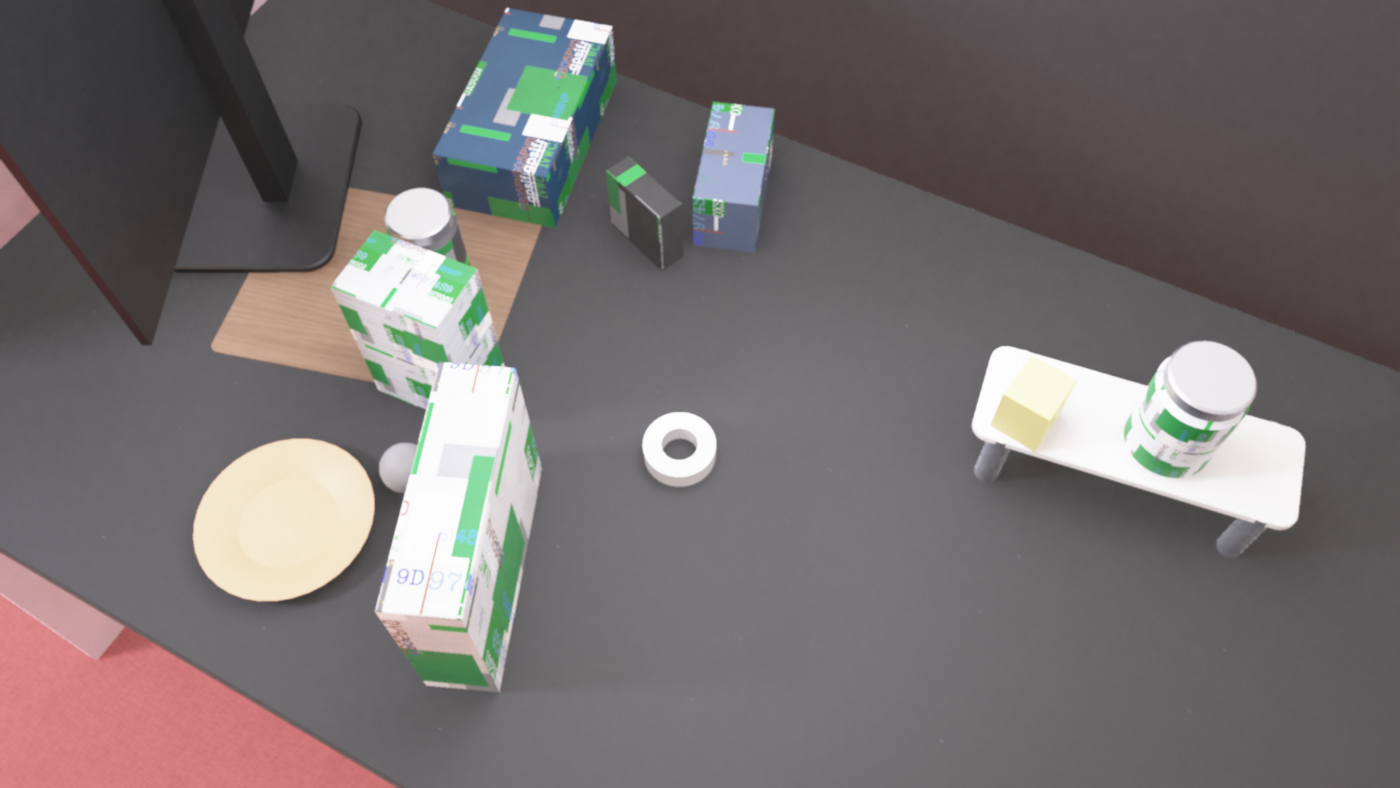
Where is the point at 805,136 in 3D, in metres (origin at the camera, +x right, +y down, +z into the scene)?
(0.133, -0.324, 1.435)

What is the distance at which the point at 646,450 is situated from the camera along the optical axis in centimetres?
98.4

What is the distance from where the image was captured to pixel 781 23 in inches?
51.52

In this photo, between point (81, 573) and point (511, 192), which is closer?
point (81, 573)

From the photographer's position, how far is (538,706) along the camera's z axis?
2.916ft

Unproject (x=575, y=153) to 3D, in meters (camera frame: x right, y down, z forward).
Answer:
(-0.125, -0.241, 1.147)

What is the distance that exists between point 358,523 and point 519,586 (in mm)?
147

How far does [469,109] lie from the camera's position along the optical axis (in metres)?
1.116

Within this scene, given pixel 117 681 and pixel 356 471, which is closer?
pixel 356 471

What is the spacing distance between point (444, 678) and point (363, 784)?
79.3 centimetres

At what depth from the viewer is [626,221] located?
1.104 metres

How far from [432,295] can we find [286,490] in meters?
0.232

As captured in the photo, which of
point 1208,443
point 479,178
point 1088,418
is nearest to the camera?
point 1208,443

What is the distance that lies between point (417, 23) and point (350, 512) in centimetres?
61.4

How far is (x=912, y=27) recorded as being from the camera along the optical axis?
1.223m

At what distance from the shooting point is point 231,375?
104.8cm

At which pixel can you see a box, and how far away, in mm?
(463, 530), 788 mm

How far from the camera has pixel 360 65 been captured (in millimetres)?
1257
